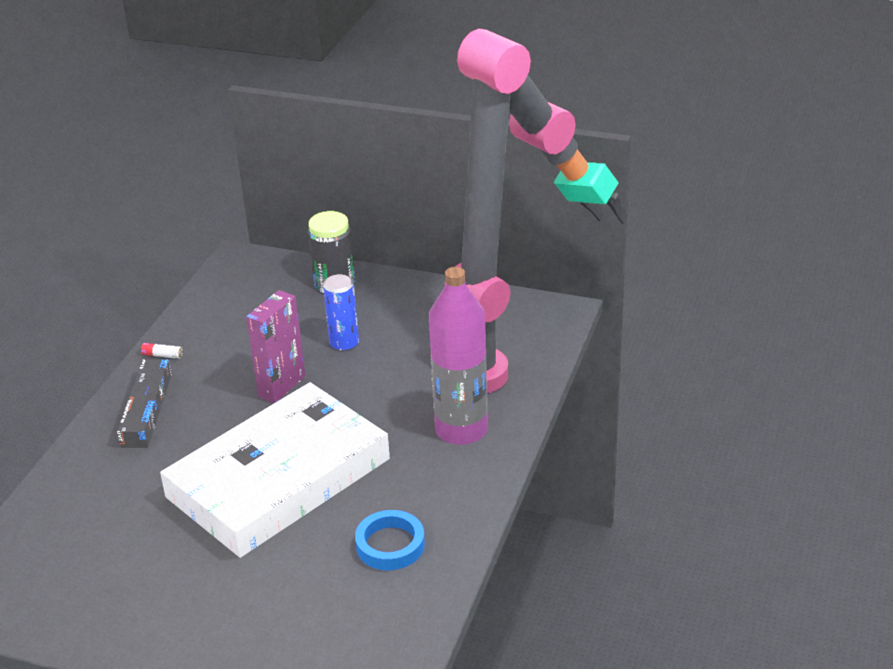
In this picture, how far from the camera is pixel (273, 375)? Reply in plain English.
From the lens, pixel (273, 375) is about 2.39 m away.
What is the distance between the camera and the can at (340, 312)? Reply in plain English.
Measured from the camera, the can at (340, 312) is 2.48 m away.
Distance of pixel (564, 314) from the lens? Reply in plain English.
Measured from the camera, pixel (564, 314) is 2.59 m away.
What distance separates the box at (274, 467) from the camera? Reply in plain English.
The z-distance from the camera to the box at (274, 467) is 2.20 m.
how far is it the box at (274, 467) to pixel (193, 229)
Reply in plain English.
Pixel (193, 229) lies at a distance from the box at (274, 467) of about 2.11 m.
Of the bottle at (459, 362) and pixel (858, 148), which sits deeper in the scene? Reply in plain English.
Out of the bottle at (459, 362) and pixel (858, 148), the one further from the camera is pixel (858, 148).
i need the depth for pixel (436, 519)
Reply in plain English.
Seen from the camera, pixel (436, 519) lies at a depth of 2.18 m.
If I'm looking through this camera, how far away is the jar at (330, 247)? Reply in plain English.
The camera is separated from the jar at (330, 247) by 2.60 m.
